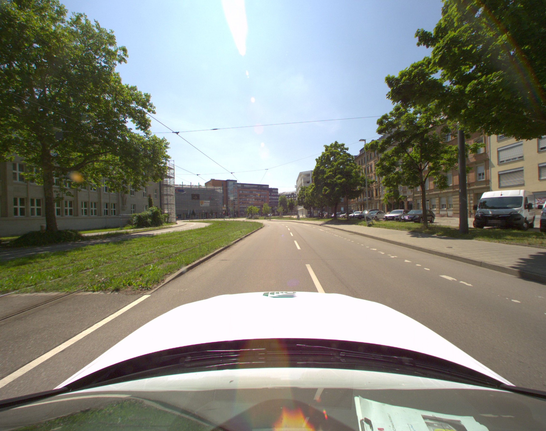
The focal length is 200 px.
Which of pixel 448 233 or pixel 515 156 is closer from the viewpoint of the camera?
pixel 448 233

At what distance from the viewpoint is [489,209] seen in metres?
12.5

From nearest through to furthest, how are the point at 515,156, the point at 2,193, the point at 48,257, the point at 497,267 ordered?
the point at 497,267 → the point at 48,257 → the point at 2,193 → the point at 515,156

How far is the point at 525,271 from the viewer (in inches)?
193

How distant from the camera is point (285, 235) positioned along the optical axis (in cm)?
1562

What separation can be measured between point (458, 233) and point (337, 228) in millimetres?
11336

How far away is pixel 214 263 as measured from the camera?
6667 mm

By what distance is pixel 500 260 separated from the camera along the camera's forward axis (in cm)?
593

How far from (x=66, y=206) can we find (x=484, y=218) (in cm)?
4078

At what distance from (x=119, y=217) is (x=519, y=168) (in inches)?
2079

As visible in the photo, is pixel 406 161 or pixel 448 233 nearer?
pixel 448 233

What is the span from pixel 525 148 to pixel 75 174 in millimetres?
44135

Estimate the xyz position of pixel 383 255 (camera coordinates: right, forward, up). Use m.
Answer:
(4.06, 7.78, -1.54)

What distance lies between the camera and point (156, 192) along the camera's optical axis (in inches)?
1690

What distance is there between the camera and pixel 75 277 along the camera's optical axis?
17.2ft

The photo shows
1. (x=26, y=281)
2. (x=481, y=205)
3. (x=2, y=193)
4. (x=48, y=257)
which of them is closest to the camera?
(x=26, y=281)

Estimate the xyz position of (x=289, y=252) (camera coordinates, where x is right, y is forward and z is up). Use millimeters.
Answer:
(524, 8440, -1575)

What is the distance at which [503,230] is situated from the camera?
11.2m

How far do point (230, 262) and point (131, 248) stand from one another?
21.8 feet

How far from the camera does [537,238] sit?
8265 millimetres

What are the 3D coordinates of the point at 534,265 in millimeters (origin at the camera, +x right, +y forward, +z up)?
(6671, 5291, -1301)

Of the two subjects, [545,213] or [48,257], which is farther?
[545,213]

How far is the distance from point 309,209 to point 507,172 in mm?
50638
